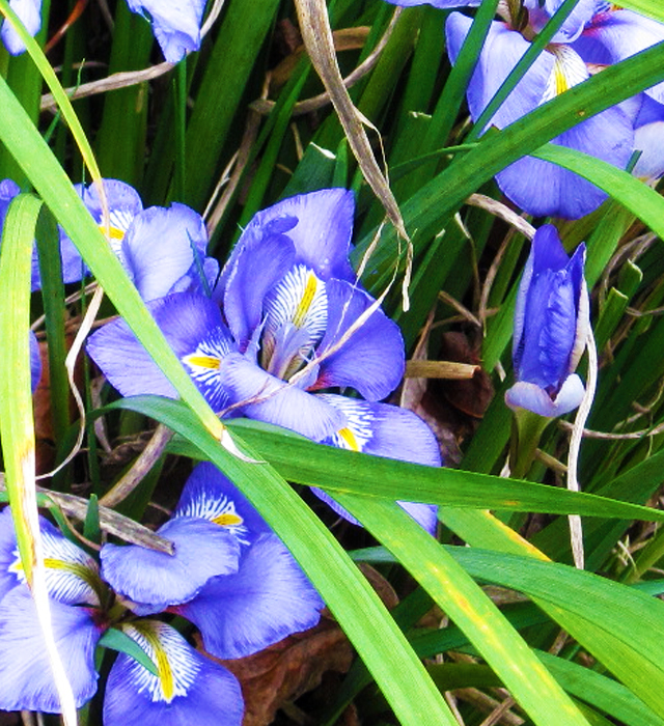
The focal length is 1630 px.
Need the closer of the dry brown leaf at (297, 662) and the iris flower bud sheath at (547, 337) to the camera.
the iris flower bud sheath

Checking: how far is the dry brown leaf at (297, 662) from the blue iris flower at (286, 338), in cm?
7.9 centimeters

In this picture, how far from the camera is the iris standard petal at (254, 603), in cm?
29.8 centimeters

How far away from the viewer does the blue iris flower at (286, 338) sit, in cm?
33.3 centimeters

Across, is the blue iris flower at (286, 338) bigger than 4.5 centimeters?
yep

